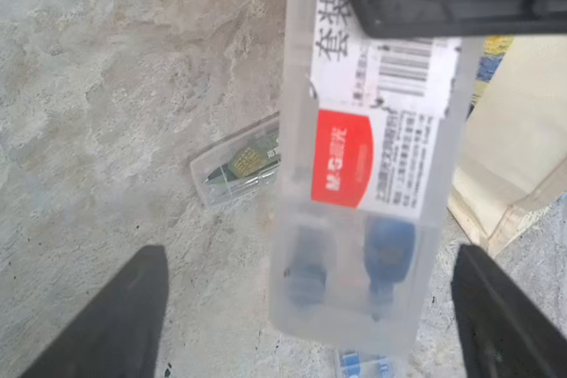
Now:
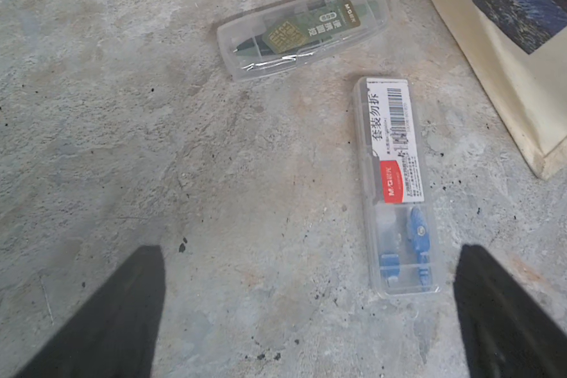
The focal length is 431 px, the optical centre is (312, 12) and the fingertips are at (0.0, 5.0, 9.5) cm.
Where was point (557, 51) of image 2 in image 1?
[464, 149]
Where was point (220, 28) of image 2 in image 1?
[193, 161]
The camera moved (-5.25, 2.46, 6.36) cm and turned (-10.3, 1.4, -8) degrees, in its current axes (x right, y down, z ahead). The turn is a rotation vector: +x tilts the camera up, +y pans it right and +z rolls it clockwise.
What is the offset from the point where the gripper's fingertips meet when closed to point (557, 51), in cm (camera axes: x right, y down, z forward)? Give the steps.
Same point in image 1: (464, 149)
Lens distortion: small
Without the rotation = (464, 149) rotated by (10.3, -1.4, 8) degrees = (432, 85)
Shift in x = 432 - 557 = -125 px
Pixels from centre = 432 - 312 = 120 px
Depth = (focal length * move right - pixels from centre * move ahead) / shift = (431 * (-5.25) - 120 * 6.36) / (-125) = (-2262.75 - 763.2) / (-125) = -3025.95 / (-125) = 24.2 cm
Right of the camera = (x - centre x) * depth / focal length = (557 - 312) * 24.2 / 431 = 13.8 cm
Down from the camera = (y - centre y) * depth / focal length = (51 - 12) * 24.2 / 431 = 2.2 cm
From the fingertips = (right, down, depth) - fingertips = (13.8, 2.2, 24.2) - (0.0, 5.0, 9.5) = (13.8, -2.8, 14.7) cm
Is that point where the fingertips would close? no
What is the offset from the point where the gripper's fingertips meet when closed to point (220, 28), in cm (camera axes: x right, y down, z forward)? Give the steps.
Same point in image 1: (193, 161)
Lens distortion: small
Without the rotation = (193, 161) rotated by (10.3, -1.4, 8) degrees = (173, 62)
Shift in x = 173 - 220 = -47 px
Pixels from centre = 173 - 312 = -139 px
Depth = (focal length * move right - pixels from centre * move ahead) / shift = (431 * (-5.25) - (-139) * 6.36) / (-47) = (-2262.75 - (-884.04)) / (-47) = -1378.71 / (-47) = 29.3 cm
Right of the camera = (x - centre x) * depth / focal length = (220 - 312) * 29.3 / 431 = -6.3 cm
Down from the camera = (y - centre y) * depth / focal length = (28 - 12) * 29.3 / 431 = 1.1 cm
From the fingertips = (right, down, depth) - fingertips = (-6.3, 1.1, 29.3) - (0.0, 5.0, 9.5) = (-6.3, -3.9, 19.8) cm
Is that point where the fingertips would close? no
